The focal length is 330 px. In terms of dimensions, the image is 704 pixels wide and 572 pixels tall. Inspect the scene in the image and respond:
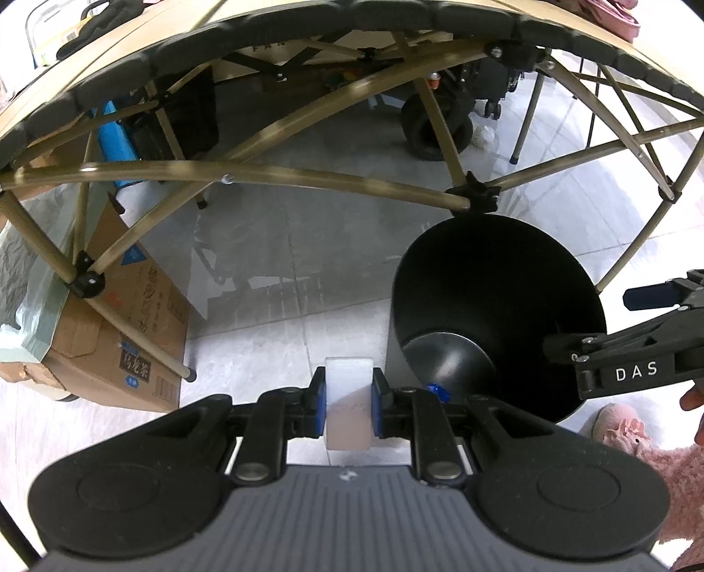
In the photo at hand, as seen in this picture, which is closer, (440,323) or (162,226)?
(440,323)

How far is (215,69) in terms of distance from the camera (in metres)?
0.54

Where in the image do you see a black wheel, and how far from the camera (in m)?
(416,130), 0.696 m

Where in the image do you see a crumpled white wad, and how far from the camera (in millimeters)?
(484,137), 772 millimeters

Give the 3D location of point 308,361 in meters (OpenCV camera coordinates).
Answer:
(-0.069, 0.111, 0.533)

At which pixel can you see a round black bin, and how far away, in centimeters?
[497, 308], 42.8 centimeters

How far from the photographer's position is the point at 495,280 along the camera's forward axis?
390 mm

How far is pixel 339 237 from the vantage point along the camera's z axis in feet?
2.16

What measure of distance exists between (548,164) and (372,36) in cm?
49.6

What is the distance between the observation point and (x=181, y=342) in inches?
21.18

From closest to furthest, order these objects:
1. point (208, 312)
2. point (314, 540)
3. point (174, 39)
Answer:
point (314, 540)
point (174, 39)
point (208, 312)

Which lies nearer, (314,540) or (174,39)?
(314,540)

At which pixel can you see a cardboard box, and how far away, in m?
[158, 323], 0.462 m

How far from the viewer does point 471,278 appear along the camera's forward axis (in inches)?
15.88

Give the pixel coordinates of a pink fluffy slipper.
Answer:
[621, 429]

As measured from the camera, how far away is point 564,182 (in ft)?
2.45

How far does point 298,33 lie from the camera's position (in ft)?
0.25

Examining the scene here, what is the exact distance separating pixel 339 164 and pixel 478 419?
78.4 cm

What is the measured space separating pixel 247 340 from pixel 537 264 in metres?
0.47

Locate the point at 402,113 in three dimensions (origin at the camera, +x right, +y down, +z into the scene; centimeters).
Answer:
(13.0, -45.1, 72.2)

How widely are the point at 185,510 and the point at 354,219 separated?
0.67 m

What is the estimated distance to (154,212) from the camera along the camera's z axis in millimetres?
222
